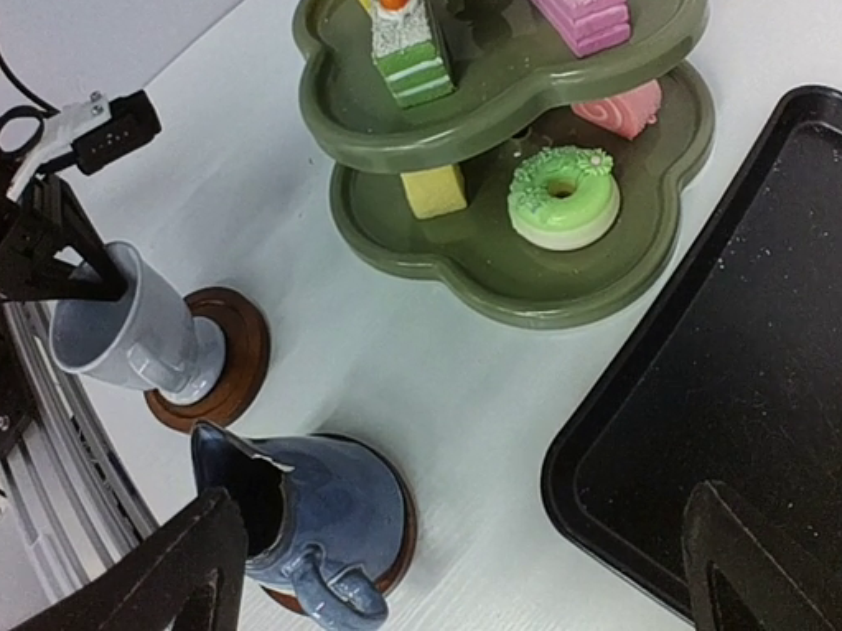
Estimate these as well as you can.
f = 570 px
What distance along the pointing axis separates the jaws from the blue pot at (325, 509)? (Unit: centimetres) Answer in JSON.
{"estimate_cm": 8.9}

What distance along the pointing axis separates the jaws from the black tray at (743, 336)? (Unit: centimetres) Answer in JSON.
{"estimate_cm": 17.6}

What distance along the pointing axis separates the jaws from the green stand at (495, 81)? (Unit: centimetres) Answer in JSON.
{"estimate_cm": 19.7}

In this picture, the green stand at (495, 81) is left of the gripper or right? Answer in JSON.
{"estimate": "right"}

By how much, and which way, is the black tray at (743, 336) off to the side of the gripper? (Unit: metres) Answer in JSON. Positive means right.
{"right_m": 0.160}

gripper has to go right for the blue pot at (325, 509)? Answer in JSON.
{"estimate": false}

